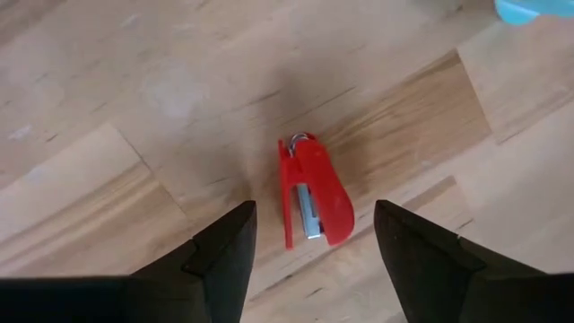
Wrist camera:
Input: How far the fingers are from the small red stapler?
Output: 1.8 centimetres
